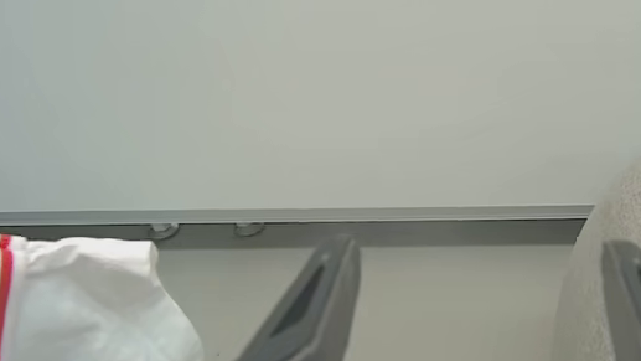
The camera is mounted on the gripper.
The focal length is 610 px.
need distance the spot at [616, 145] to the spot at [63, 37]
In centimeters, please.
59.4 cm
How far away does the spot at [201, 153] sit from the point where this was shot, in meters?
0.739 m
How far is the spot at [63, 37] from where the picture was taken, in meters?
0.681 m
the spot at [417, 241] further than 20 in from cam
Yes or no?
yes
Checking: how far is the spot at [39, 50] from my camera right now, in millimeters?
695 mm
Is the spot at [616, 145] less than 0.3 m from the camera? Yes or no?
no
